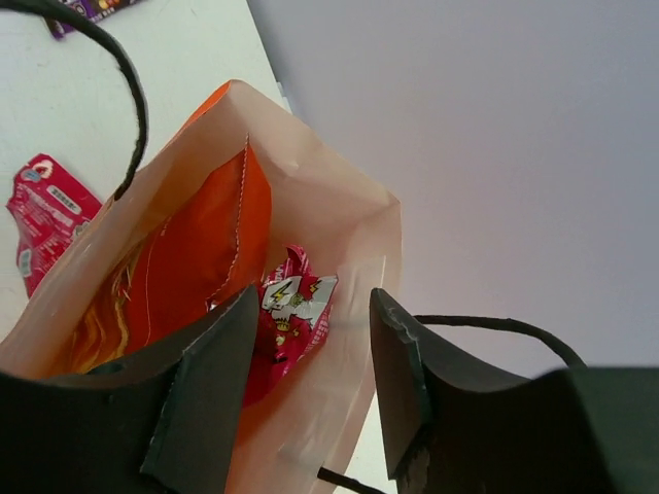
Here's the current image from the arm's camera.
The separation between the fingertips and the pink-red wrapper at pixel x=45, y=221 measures 296 mm.
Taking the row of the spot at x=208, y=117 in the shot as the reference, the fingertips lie below it.
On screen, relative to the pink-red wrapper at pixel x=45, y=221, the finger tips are lower.
